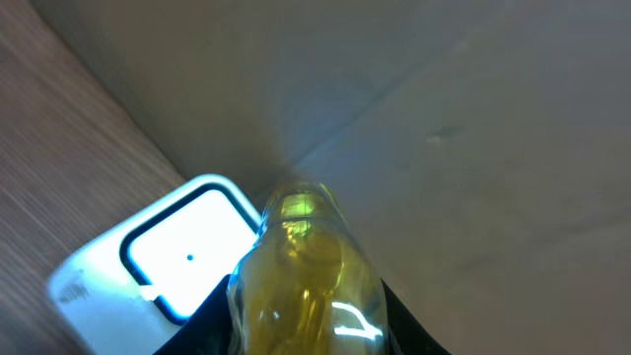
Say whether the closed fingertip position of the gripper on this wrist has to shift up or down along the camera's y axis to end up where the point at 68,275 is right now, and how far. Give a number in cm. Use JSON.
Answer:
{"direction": "down", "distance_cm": 2.6}

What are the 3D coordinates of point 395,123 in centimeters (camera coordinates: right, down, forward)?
(5.7, -3.6, 22.0)

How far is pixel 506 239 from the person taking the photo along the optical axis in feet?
0.733

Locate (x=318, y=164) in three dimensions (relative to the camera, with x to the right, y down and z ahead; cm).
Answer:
(0.5, -1.0, 26.1)

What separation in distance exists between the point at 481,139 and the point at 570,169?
5.2 centimetres

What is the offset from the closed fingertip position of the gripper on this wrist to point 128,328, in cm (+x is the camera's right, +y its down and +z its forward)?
(-10.9, 5.6, 9.3)

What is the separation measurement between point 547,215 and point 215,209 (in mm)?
225

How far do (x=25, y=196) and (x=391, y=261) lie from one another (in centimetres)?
28.9

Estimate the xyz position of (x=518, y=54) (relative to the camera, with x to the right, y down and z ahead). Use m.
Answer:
(0.113, -0.067, 0.174)

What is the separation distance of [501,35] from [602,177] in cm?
10.1

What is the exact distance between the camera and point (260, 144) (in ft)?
0.911

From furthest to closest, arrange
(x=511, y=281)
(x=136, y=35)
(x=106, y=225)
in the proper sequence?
(x=136, y=35) → (x=106, y=225) → (x=511, y=281)

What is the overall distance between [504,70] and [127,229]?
24.7cm

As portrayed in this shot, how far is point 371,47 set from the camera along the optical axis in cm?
20.5

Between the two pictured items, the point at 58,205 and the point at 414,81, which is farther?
the point at 58,205

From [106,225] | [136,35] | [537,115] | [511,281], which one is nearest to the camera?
[537,115]

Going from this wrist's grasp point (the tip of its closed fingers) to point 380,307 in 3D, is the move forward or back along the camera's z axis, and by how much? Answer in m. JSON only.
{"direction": "back", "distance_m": 0.021}

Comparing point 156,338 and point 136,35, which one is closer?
point 156,338

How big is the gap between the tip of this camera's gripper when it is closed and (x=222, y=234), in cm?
15.0

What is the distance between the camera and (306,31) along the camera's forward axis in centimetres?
21.8

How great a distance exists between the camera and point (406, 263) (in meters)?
0.268

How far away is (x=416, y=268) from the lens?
0.874 ft

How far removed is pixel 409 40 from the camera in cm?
19.4

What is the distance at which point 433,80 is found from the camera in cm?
19.8

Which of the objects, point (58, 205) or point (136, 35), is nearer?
point (58, 205)

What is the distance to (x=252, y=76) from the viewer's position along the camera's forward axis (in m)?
0.252
